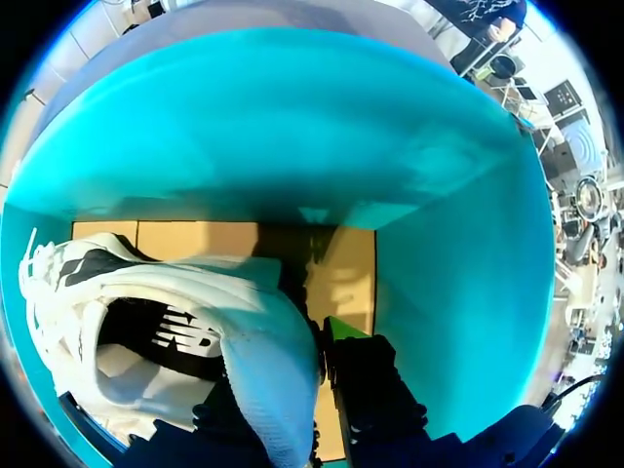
Prompt: What depth would a depth sensor at the camera report for pixel column 439, row 207?
Options: 45 mm | 163 mm | 86 mm | 312 mm
Response: 86 mm

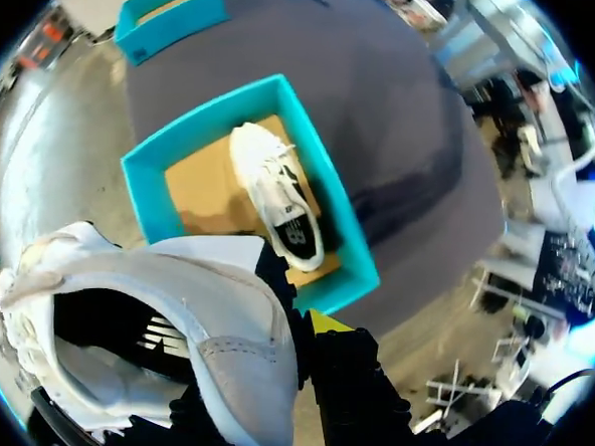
Prompt: What depth would a depth sensor at the camera report for pixel column 145, row 116?
Options: 1718 mm | 808 mm | 380 mm | 3653 mm
Response: 380 mm

